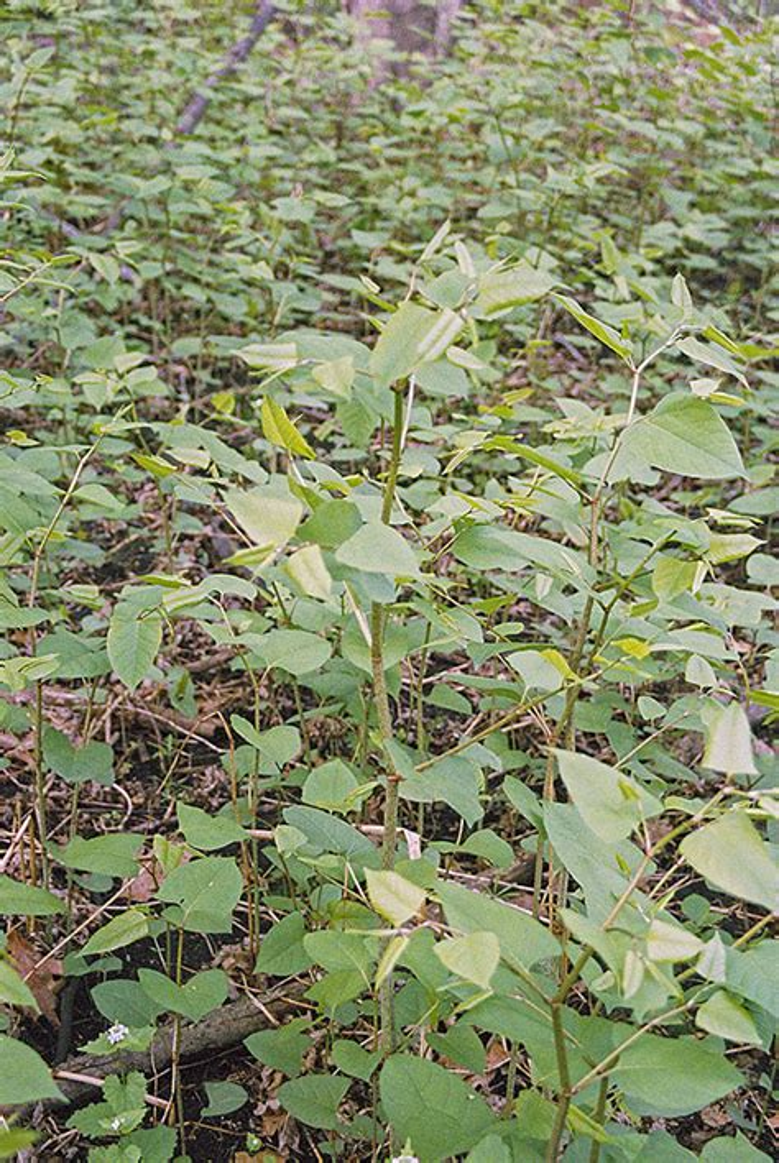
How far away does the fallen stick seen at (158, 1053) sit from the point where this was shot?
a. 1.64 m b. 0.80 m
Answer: a
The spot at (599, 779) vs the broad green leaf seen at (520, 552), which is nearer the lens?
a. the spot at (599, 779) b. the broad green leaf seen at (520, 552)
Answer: a
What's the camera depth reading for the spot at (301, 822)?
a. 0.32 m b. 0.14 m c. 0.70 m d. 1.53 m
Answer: d
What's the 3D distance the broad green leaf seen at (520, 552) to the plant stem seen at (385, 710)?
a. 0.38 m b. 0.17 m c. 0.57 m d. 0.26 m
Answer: b
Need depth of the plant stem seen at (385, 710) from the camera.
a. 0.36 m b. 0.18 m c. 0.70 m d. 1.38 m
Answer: d
